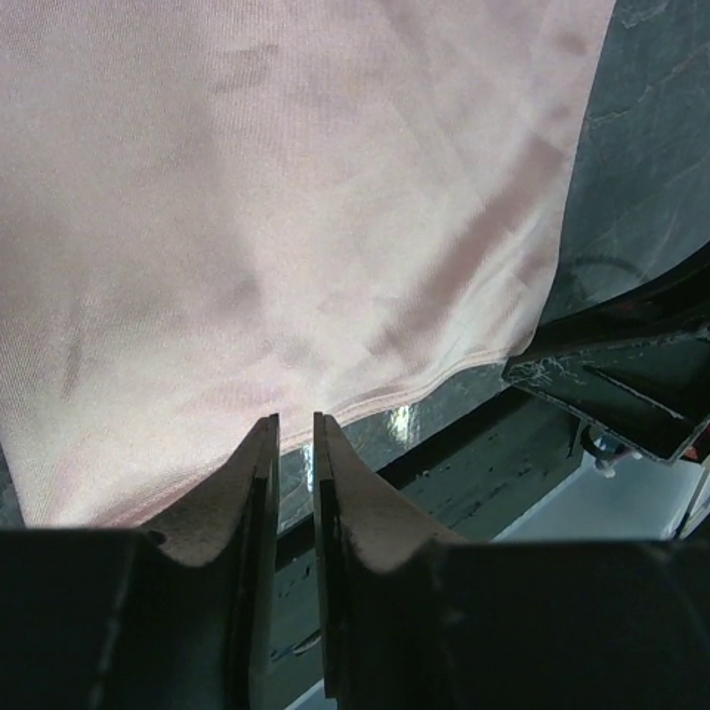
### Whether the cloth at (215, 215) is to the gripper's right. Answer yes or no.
No

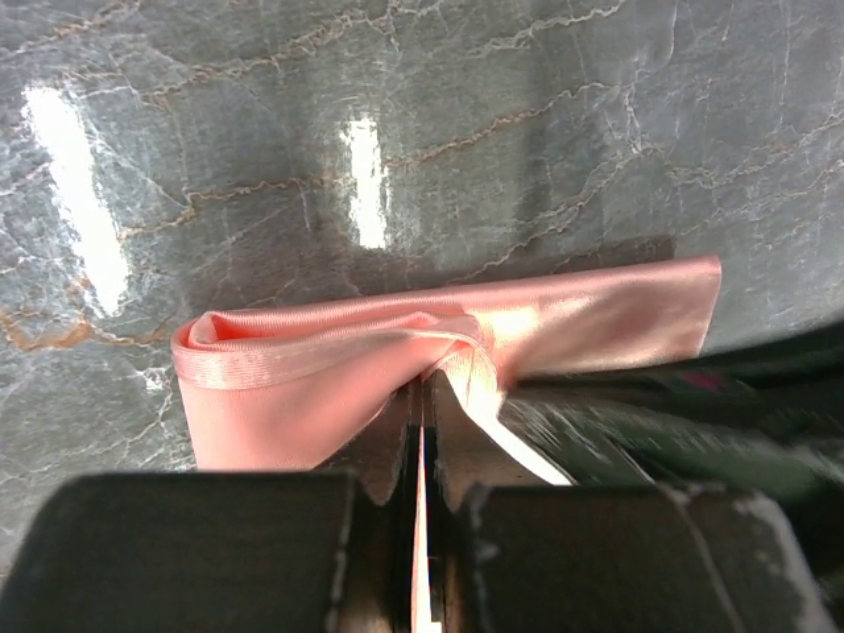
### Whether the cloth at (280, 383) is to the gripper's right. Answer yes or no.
No

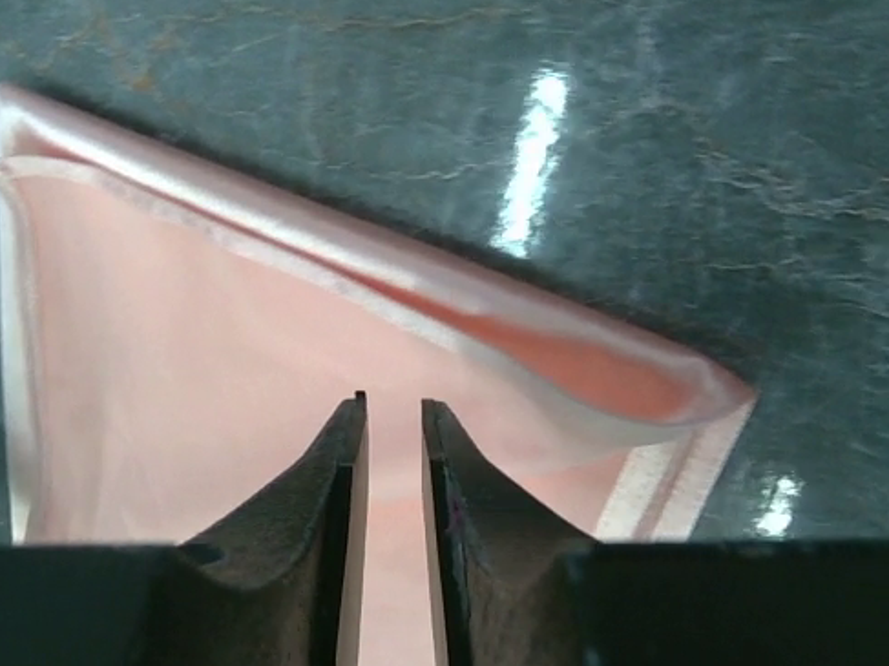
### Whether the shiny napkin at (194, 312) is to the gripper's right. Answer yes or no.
No

